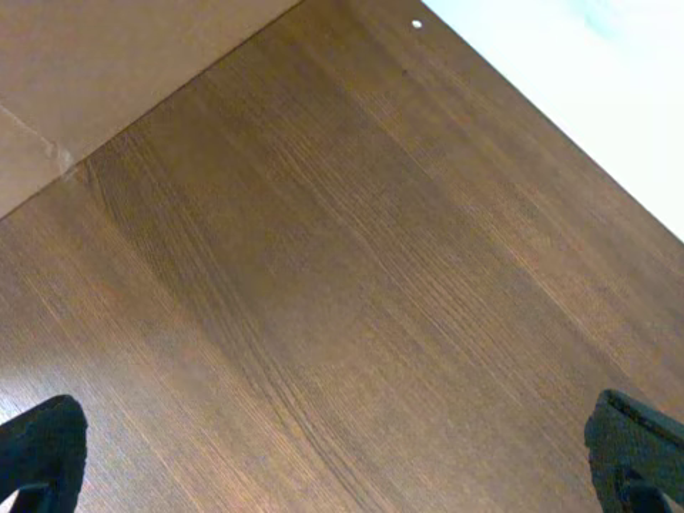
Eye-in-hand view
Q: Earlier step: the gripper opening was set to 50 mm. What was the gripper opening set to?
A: The gripper opening was set to 50 mm.
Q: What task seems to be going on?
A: No clear task is visible, as the gripper is just open over a mostly bare surface.
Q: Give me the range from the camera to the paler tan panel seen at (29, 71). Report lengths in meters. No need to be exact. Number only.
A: 0.38
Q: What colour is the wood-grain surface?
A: The wood-grain surface is brown.
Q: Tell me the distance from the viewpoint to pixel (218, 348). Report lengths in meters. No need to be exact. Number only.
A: 0.44
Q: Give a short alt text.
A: An open dark gripper above a brown wood-grain surface, with a tan panel and a white area at the upper corners.
